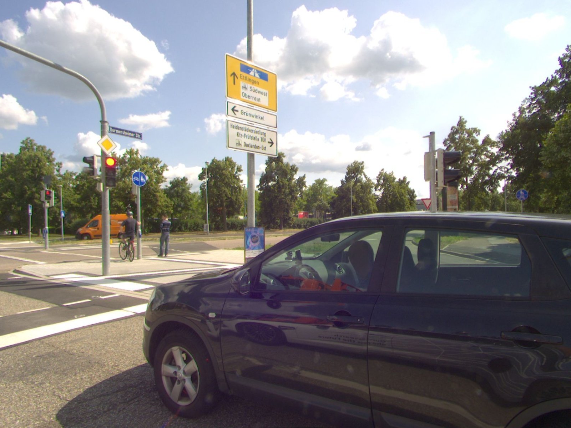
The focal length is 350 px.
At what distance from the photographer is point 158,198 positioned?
3997 cm

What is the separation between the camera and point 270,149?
10927mm

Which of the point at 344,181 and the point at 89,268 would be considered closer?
the point at 89,268

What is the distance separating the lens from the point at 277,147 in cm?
1113

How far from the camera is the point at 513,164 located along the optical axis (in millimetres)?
30083

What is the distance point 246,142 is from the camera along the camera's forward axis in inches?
404

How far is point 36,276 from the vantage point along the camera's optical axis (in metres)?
9.91

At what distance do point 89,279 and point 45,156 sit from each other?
51.2 m

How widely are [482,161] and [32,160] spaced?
56.7 metres

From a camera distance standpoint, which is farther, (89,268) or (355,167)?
(355,167)

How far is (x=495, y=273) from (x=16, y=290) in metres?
9.37

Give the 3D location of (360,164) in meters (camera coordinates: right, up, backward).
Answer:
(14.47, 9.07, -67.18)

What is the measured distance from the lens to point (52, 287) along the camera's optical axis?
842 cm

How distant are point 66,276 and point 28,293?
2.21 metres

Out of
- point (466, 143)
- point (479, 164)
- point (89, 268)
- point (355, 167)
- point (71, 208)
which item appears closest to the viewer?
point (89, 268)

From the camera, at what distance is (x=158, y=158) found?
1683 inches

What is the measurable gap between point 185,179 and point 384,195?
41.1 metres

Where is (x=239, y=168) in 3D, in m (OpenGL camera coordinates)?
(-6.10, 5.97, -47.80)

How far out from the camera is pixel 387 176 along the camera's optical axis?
241 ft

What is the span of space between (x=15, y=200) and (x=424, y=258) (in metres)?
58.6

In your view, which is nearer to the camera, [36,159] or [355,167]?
[36,159]

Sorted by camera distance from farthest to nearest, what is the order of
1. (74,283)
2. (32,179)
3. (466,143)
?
(32,179), (466,143), (74,283)

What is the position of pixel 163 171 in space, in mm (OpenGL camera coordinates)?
(-14654, 4978, -42934)
